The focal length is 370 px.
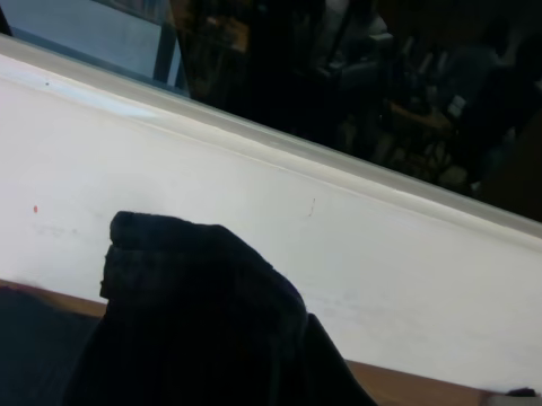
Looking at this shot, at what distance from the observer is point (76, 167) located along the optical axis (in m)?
0.491

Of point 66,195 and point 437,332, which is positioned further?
point 437,332

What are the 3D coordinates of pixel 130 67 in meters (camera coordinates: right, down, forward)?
(-0.187, -0.182, 0.500)

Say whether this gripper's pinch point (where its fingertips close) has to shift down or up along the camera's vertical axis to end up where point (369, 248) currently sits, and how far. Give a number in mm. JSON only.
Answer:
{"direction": "down", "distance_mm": 35}

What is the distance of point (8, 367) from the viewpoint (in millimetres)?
473

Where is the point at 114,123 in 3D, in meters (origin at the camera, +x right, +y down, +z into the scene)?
(-0.190, -0.097, 0.456)

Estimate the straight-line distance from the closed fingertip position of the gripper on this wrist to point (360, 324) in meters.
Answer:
0.594

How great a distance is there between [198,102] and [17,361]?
0.403m

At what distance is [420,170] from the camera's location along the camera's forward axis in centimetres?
55.6

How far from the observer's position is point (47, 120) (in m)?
0.458

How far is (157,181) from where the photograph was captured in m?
0.497

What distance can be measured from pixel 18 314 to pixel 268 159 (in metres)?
0.393

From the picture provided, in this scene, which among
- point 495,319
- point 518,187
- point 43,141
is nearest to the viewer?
point 43,141

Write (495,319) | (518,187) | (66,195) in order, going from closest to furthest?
(66,195), (518,187), (495,319)

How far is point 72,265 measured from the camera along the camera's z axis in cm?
58.4

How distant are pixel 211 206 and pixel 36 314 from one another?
280mm

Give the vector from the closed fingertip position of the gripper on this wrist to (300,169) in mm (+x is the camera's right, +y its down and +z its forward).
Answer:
(35, -78, 387)

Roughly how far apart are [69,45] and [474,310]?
740 mm

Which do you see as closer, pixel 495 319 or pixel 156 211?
pixel 156 211

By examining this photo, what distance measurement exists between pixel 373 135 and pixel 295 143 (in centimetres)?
12.6

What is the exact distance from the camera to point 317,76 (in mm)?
498

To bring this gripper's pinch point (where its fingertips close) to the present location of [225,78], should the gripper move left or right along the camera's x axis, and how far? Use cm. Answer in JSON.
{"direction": "left", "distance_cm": 6.6}

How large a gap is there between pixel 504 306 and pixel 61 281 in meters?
0.739

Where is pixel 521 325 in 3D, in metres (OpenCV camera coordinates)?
(0.451, 0.221, 0.631)

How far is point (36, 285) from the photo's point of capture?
61.1cm

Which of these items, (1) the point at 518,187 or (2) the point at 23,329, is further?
(1) the point at 518,187

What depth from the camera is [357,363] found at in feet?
2.312
